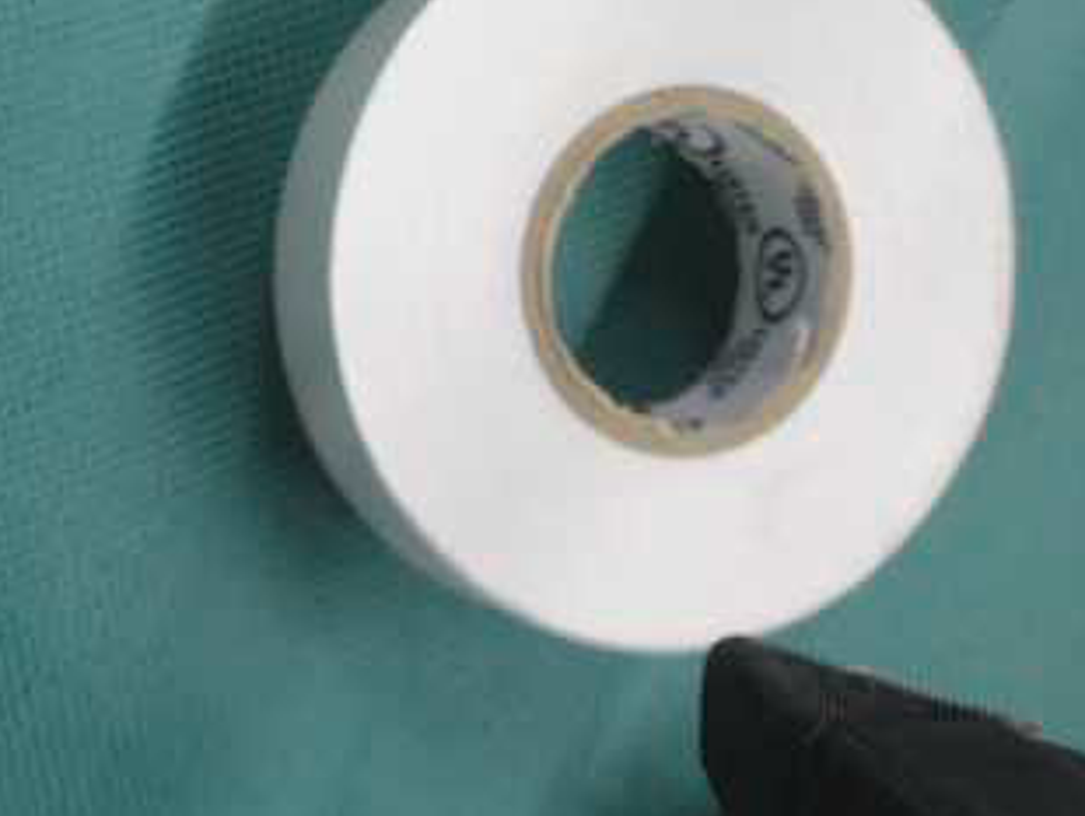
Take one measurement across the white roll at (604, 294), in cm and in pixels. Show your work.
Physical size: about 7.8 cm
Opposite edges: (310, 425), (991, 122)
Size in pixels = sqrt((991 - 310)^2 + (425 - 122)^2) = 745 px
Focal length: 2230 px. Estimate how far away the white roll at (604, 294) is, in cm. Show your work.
Distance from the camera = focal length * physical size / size in pixels = 2230 * 7.8 / 745 = 23.3 cm
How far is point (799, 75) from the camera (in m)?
0.222
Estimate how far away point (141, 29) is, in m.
0.218
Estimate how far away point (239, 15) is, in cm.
22.1
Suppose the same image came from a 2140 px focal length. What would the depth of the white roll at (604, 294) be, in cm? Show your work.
Distance from the camera = focal length * physical size / size in pixels = 2140 * 7.8 / 745 = 22.4 cm
